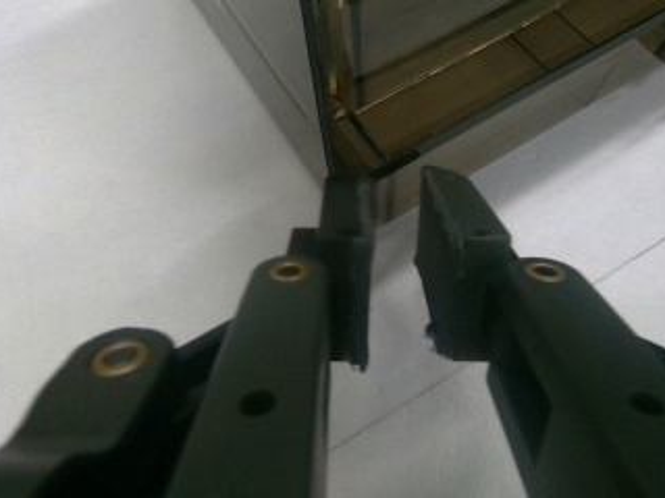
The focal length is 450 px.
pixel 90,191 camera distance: 135 mm
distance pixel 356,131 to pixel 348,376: 58 mm
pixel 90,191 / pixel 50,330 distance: 41 mm
